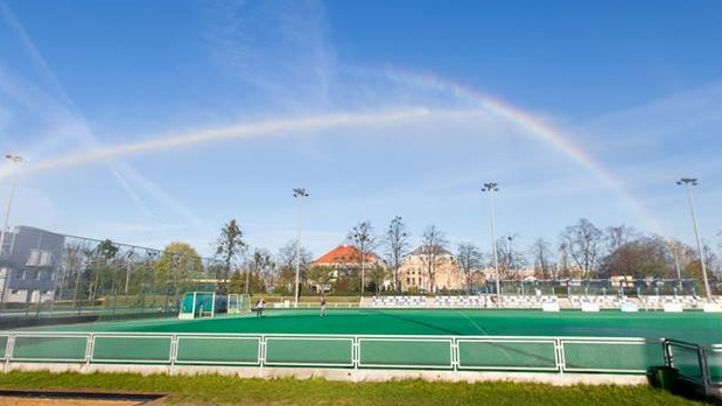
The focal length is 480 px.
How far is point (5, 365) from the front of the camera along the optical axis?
15331mm

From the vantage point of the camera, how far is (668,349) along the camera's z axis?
12809 mm

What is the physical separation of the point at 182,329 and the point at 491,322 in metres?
20.4

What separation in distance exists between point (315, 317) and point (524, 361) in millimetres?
28375

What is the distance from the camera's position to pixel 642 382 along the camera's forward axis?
41.3 feet

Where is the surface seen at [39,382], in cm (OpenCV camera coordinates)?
(-926, 511, 1435)

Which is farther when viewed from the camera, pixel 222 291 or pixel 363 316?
pixel 222 291

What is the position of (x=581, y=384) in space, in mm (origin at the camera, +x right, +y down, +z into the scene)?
(5632, 4597, 12573)

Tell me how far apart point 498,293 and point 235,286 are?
42.2m

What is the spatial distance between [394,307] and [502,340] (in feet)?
138

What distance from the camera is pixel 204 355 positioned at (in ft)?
48.1

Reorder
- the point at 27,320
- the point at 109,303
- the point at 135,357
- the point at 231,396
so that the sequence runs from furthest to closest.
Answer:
1. the point at 109,303
2. the point at 27,320
3. the point at 135,357
4. the point at 231,396

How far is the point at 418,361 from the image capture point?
13.8m

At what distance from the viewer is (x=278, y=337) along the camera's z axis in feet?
47.3

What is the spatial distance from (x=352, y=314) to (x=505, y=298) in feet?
55.3

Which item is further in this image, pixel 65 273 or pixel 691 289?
pixel 691 289

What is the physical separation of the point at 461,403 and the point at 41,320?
2825 centimetres

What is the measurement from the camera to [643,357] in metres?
12.9

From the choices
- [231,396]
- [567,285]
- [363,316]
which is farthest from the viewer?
[567,285]

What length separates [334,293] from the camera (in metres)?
75.6

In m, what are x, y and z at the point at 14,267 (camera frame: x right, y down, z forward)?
(-22.98, 4.23, 32.40)

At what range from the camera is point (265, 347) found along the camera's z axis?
1450cm

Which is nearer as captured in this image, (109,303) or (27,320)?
(27,320)
